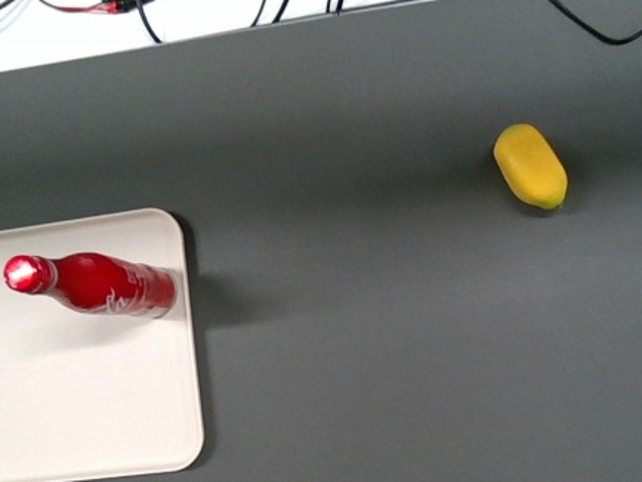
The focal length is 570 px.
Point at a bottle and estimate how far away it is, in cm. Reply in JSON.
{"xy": [101, 284], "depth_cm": 46.1}
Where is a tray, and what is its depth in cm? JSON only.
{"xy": [31, 392], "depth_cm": 59.0}
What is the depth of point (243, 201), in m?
0.584
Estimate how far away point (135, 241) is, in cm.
59.0
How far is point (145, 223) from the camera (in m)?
0.590
